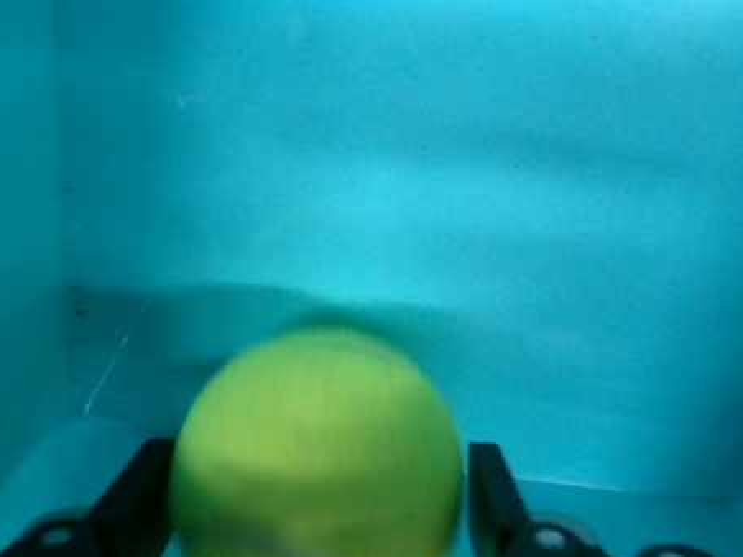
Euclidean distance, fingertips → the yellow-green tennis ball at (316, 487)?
3.6 centimetres
